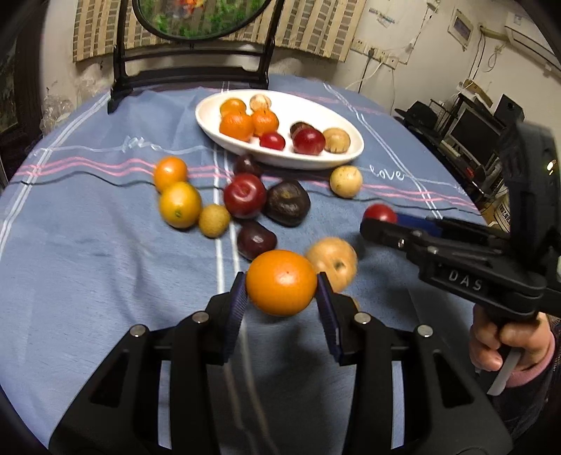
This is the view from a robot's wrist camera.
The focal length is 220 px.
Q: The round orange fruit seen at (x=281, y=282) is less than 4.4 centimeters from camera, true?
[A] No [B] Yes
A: [A] No
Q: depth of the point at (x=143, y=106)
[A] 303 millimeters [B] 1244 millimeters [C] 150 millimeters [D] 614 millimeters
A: [A] 303 millimeters
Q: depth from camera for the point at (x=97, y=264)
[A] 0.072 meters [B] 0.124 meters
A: [B] 0.124 meters
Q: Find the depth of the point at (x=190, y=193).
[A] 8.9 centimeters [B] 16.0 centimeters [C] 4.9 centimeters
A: [B] 16.0 centimeters
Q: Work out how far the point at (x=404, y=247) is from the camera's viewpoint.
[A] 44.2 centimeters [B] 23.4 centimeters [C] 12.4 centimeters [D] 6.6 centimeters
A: [C] 12.4 centimeters
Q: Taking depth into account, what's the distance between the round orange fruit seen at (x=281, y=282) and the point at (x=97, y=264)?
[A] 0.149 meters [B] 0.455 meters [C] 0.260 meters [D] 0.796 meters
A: [A] 0.149 meters
